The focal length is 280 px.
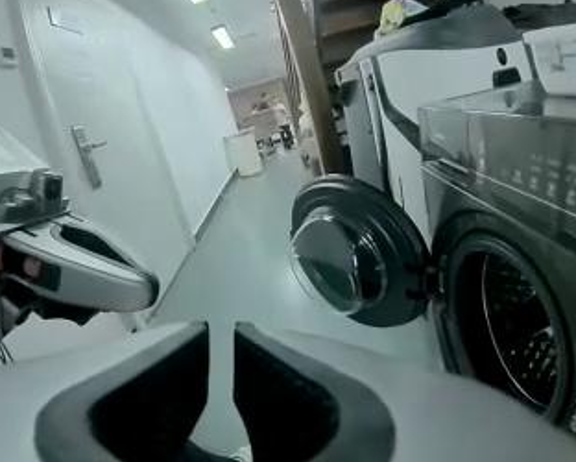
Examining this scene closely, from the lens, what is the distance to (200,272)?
191.2cm

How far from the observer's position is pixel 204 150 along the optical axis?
10.259ft

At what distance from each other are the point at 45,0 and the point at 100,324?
1.70 m

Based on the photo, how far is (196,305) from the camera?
1582mm

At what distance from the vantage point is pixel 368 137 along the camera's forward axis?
3.502 ft

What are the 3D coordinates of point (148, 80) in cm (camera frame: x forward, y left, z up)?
(193.6, 114.9, 127.7)

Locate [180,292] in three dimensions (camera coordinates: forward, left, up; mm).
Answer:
(1710, 686, -418)

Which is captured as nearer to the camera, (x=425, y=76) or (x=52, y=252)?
(x=52, y=252)

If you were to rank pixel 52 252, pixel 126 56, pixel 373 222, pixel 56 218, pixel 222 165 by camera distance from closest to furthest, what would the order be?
pixel 52 252 < pixel 56 218 < pixel 373 222 < pixel 126 56 < pixel 222 165

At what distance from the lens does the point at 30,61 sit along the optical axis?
0.73m

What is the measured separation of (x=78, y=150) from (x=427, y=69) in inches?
57.63

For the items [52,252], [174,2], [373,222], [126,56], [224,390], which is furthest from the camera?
[174,2]

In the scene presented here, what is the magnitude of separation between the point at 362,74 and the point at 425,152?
0.53 m

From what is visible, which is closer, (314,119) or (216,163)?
(314,119)

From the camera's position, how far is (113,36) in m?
1.45

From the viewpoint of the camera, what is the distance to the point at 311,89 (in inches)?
68.06

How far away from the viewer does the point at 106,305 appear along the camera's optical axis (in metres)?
0.15

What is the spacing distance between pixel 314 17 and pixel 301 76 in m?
0.39

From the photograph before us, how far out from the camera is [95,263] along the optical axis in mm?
149

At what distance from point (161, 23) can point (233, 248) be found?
8.679ft

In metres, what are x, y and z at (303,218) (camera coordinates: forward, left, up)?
(0.883, -0.050, 0.037)

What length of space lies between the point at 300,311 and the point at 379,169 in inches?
30.83

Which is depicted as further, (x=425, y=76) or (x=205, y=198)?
(x=205, y=198)
